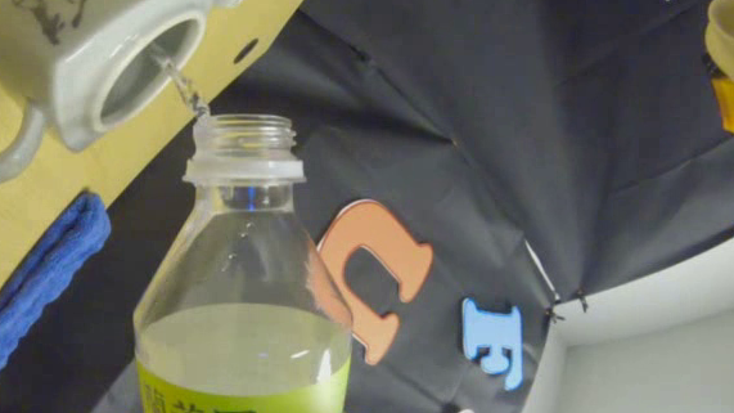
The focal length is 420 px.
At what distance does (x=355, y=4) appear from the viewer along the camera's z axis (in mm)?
821

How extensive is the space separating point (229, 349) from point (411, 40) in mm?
919

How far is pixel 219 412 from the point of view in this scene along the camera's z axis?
8.0cm

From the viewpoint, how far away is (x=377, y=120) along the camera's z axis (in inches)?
39.39

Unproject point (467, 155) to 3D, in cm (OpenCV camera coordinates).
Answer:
(29.4, -16.7, 116.6)

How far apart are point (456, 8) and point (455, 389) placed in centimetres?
106.5

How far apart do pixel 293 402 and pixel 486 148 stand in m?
1.101

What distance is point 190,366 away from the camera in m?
0.082

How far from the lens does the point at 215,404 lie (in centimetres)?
8.0

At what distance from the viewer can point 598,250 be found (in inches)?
51.64

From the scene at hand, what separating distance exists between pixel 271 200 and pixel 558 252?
4.845 feet

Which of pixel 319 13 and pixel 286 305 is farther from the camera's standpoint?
pixel 319 13

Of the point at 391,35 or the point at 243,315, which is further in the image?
the point at 391,35

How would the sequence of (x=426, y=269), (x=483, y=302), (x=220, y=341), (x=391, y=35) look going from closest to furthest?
(x=220, y=341)
(x=391, y=35)
(x=426, y=269)
(x=483, y=302)

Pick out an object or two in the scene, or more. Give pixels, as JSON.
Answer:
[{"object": "blue cloth", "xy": [23, 297]}, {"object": "open teapot", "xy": [76, 45]}, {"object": "water bottle", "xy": [244, 371]}]

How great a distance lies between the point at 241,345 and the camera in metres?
0.086

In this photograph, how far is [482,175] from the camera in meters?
1.218

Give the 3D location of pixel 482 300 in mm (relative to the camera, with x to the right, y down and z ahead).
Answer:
(357, 301, 1179)
